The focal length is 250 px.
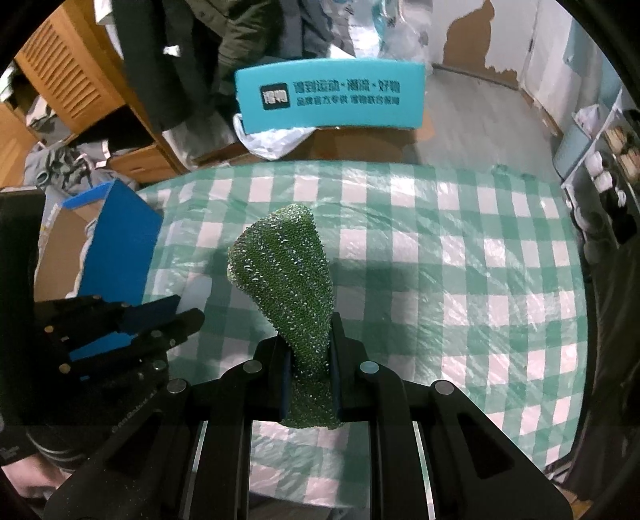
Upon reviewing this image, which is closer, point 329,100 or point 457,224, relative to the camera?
point 457,224

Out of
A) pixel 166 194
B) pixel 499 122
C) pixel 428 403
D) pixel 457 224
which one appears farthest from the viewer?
pixel 499 122

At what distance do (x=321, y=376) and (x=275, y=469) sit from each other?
0.625ft

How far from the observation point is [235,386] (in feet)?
0.223

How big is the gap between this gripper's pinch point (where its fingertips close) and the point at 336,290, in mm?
137

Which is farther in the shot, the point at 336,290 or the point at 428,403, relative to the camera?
the point at 336,290

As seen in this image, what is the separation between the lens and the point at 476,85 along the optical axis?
90.5cm

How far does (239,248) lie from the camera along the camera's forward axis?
0.305ft

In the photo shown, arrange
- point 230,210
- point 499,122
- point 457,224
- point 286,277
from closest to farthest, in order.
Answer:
point 286,277, point 457,224, point 230,210, point 499,122

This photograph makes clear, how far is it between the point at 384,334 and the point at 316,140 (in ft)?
1.284

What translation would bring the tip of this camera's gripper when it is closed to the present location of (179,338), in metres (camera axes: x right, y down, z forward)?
(-0.084, 0.014, 0.005)

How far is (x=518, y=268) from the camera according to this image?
22.4cm

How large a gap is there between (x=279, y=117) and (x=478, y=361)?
1.607 ft

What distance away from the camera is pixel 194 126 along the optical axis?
63.7cm

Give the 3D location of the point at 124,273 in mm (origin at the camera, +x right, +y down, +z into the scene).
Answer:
(-239, 19, 251)

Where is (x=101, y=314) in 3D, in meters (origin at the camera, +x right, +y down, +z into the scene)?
(-0.135, 0.036, 0.114)

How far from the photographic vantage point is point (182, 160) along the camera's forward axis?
0.689 metres

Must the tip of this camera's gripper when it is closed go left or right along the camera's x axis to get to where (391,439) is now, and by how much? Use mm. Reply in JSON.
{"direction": "right", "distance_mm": 19}

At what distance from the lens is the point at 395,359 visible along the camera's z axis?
226mm

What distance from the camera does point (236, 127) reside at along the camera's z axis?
17.53 inches

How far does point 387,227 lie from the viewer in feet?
0.899

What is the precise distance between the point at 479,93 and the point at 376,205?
1333 mm

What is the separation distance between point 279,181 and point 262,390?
27.7cm

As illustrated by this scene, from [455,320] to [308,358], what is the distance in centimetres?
21.0

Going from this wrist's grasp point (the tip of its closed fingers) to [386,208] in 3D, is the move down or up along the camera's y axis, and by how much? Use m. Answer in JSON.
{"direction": "up", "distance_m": 0.096}

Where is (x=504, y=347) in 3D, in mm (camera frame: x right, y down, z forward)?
(219, 100, 200)

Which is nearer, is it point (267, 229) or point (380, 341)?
point (267, 229)
